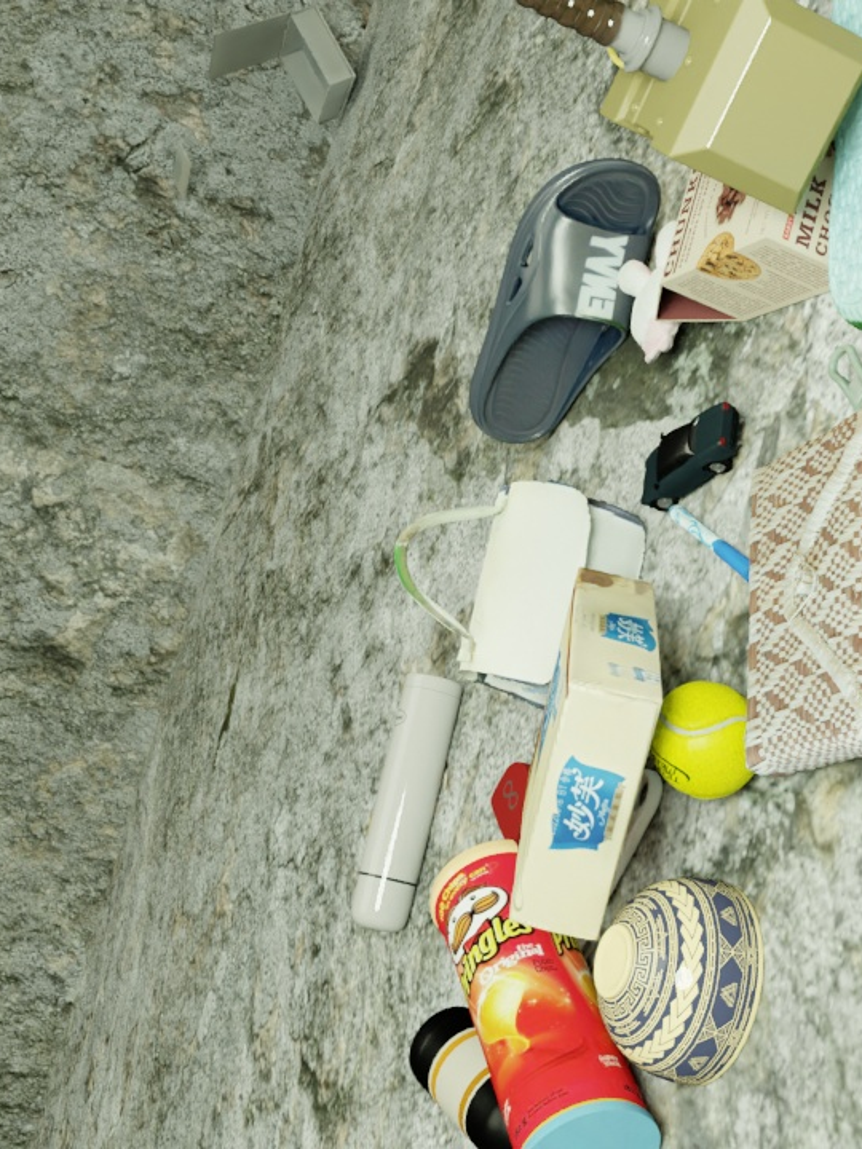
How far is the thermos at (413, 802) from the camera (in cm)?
128.9
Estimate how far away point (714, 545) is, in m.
0.951
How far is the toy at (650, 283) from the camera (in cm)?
111.9
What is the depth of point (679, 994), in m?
0.779
